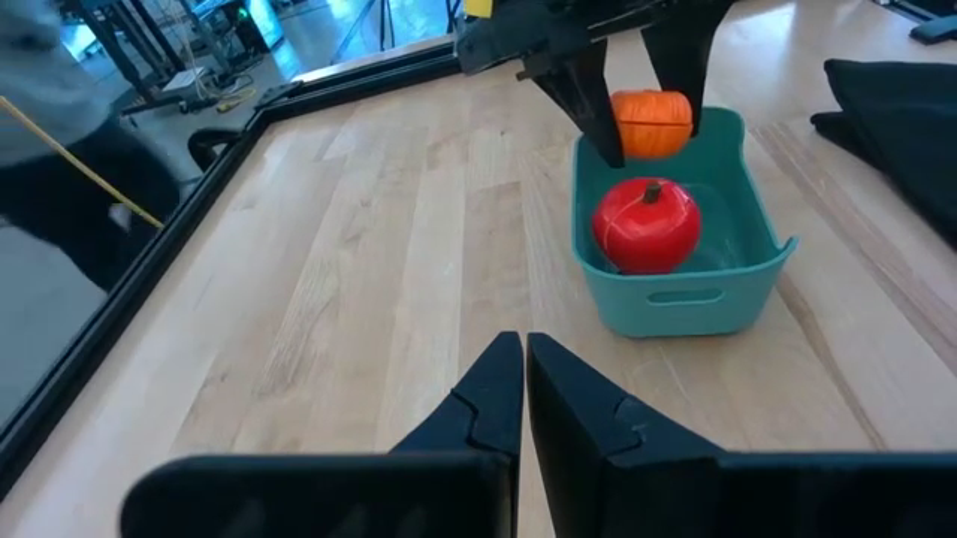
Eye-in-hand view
Could you tell me the width of the red fruit?
A: 23cm
B: 5cm
C: 11cm
Answer: B
Between the red fruit at 646,218 and the teal tub at 706,299, what's the distance?
A: 9cm
B: 5cm
C: 28cm
D: 16cm
Answer: B
What is the depth value of the teal tub?
A: 15cm
B: 23cm
C: 37cm
Answer: B
